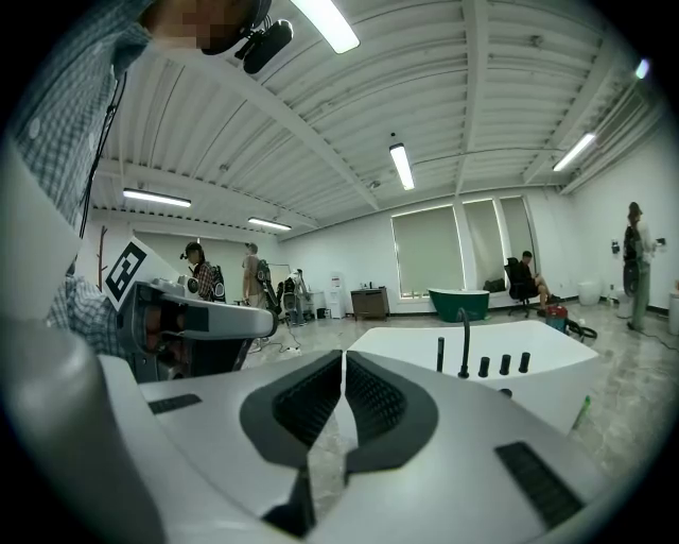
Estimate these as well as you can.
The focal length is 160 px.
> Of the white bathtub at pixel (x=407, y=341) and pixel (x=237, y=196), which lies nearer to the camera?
the white bathtub at pixel (x=407, y=341)
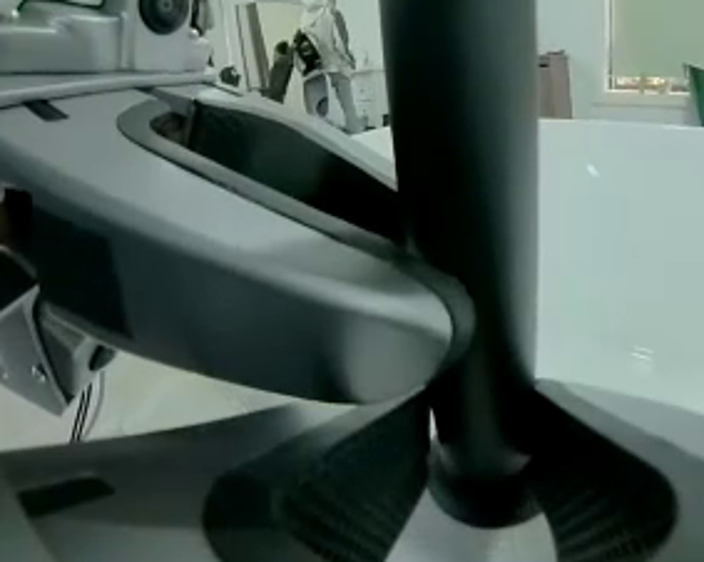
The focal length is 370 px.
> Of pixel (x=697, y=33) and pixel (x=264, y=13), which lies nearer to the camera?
pixel (x=697, y=33)
